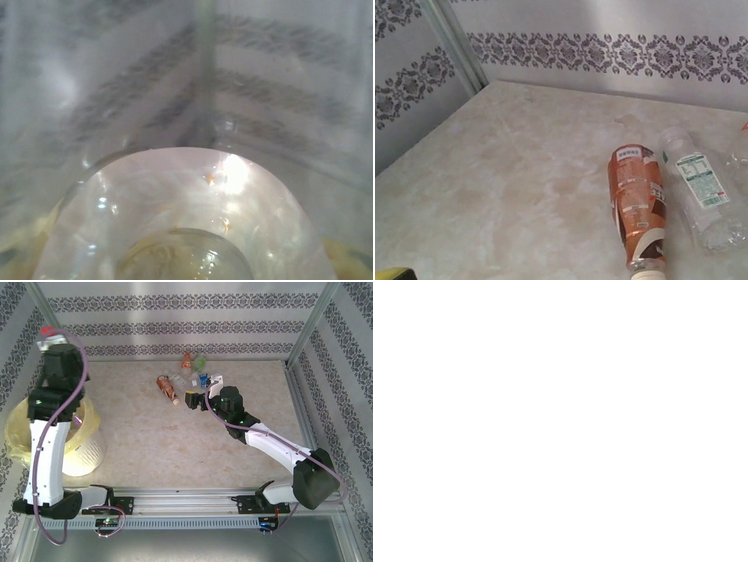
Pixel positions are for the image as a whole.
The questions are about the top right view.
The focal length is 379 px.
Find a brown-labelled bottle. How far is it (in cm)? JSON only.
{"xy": [637, 213], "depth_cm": 37.2}
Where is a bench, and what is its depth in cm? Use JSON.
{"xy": [507, 197], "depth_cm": 51.3}
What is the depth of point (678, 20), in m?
0.502
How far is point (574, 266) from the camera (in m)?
0.402
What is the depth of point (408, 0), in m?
0.689
